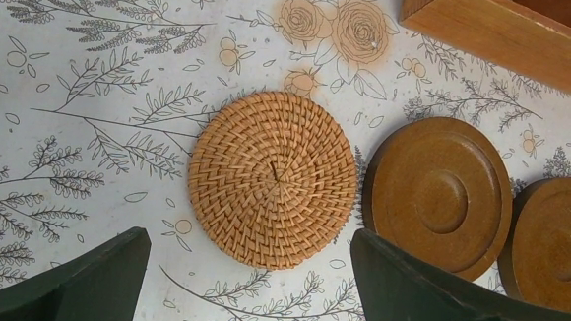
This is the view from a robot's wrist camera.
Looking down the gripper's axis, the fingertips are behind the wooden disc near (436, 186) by 0.077 m.
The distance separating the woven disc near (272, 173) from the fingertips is 0.071 m.
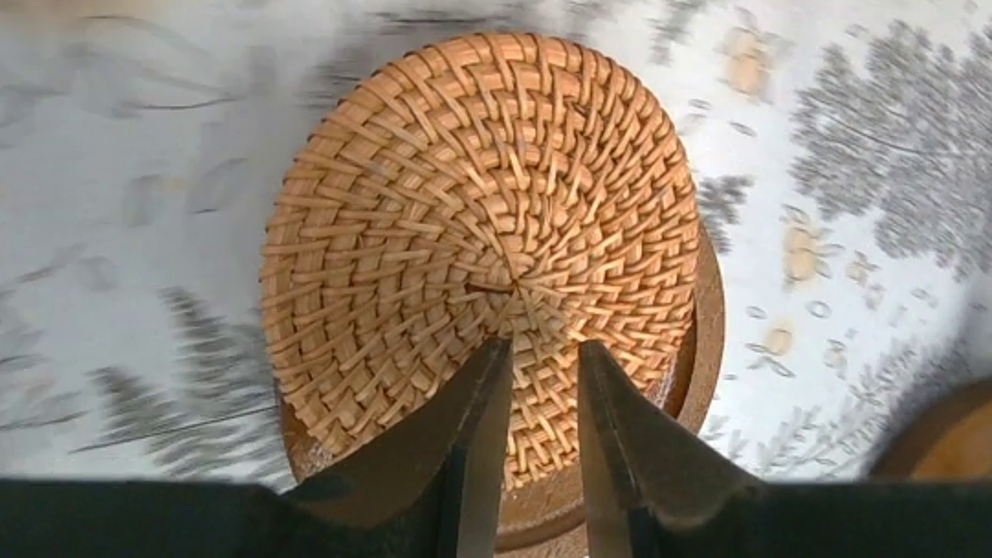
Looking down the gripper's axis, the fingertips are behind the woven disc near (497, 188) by 0.019 m.
